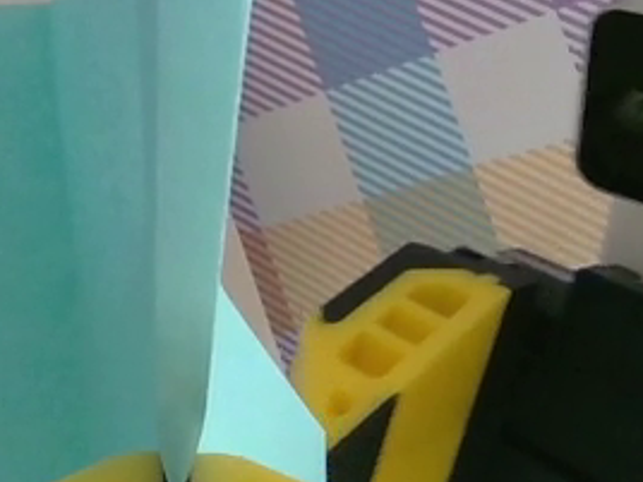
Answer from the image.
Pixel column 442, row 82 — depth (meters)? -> 0.709m from the camera.
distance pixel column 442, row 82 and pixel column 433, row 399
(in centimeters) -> Close to 54.4cm.
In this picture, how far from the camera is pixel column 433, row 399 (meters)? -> About 0.189m.
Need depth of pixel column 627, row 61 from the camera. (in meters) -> Depth: 0.183m.
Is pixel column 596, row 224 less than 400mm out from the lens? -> No.
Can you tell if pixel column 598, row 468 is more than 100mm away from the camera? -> Yes.
